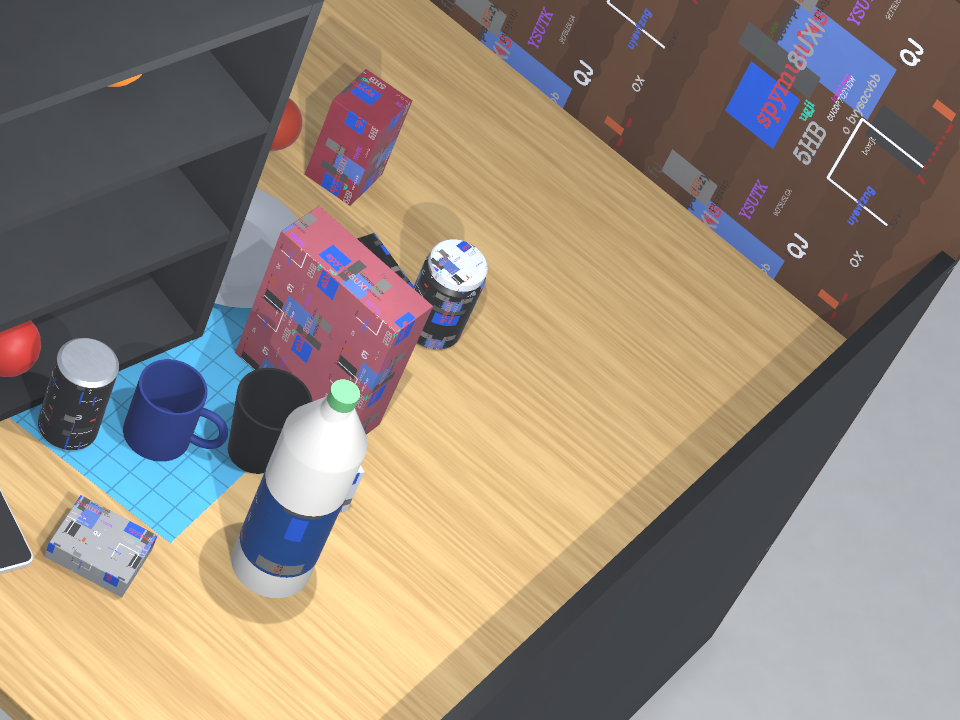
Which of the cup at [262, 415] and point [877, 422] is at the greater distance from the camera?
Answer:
The farther one is point [877, 422].
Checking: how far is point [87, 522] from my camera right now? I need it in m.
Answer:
3.08 m, roughly.
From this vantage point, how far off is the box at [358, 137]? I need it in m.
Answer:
Depth: 3.43 m.
